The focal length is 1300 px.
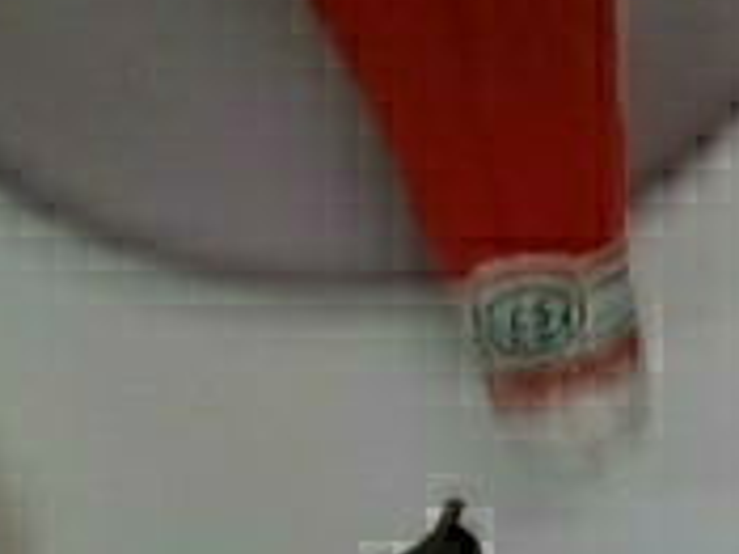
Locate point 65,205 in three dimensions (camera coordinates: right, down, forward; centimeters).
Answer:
(-6.6, -1.6, 29.8)

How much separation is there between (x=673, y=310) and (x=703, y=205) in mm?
25

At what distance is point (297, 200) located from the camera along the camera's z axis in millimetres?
291

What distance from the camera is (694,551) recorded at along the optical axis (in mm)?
267

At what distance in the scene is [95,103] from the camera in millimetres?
299

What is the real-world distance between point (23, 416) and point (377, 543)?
83 mm

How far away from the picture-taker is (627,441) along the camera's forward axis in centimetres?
27.5

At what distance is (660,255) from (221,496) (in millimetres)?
110

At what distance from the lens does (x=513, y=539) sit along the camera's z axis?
0.275 metres

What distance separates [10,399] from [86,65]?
0.247 ft

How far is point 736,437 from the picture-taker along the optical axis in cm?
27.2

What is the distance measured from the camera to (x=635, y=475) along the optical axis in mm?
274

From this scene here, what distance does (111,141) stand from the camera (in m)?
0.298

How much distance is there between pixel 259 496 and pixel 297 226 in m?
0.059

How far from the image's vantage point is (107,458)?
292mm

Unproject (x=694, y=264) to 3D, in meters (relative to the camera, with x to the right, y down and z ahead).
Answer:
(0.072, -0.003, 0.284)

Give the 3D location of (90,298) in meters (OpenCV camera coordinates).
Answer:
(-0.061, 0.005, 0.300)
